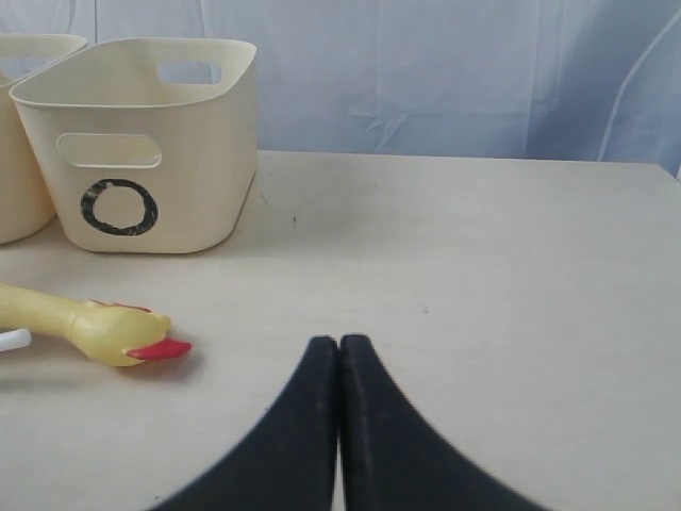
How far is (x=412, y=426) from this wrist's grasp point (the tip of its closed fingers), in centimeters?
4.3

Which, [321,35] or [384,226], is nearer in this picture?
[384,226]

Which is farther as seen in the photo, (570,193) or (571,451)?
(570,193)

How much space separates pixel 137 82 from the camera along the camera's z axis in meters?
0.613

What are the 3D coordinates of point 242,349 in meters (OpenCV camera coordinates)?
(-0.071, 0.086, 0.385)

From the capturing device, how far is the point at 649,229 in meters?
0.535

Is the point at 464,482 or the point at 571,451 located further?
the point at 571,451

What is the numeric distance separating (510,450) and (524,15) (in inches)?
23.55

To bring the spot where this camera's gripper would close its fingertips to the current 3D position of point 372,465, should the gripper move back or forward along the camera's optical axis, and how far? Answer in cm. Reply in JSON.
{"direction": "back", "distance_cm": 5.2}

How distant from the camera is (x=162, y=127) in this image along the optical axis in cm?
40.5

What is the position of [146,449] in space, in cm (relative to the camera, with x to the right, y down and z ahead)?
(-11.4, 12.9, 31.5)

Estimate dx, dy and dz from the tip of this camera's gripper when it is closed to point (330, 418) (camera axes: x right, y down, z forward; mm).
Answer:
(-1, -2, -36)

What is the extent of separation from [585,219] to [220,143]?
14.85 inches

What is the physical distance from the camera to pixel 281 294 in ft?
1.441

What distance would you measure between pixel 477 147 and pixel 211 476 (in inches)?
31.31

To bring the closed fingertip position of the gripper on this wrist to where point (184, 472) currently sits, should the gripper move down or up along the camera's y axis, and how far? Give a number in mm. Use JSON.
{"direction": "down", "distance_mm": 105}

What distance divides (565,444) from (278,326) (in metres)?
0.211

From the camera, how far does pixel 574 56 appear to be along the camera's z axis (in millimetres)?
742

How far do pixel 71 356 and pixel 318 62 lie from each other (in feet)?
1.716

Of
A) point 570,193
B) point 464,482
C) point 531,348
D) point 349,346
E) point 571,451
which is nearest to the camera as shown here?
point 464,482

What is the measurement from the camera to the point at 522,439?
324mm

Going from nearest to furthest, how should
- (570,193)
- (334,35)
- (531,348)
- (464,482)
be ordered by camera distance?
(464,482), (531,348), (570,193), (334,35)

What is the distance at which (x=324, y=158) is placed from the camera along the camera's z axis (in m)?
0.678

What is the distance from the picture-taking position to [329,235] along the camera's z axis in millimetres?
518

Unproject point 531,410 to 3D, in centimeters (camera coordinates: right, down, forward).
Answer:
(12.5, 11.5, 34.3)

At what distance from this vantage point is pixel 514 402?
1.141ft

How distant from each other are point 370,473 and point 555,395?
32.9 cm
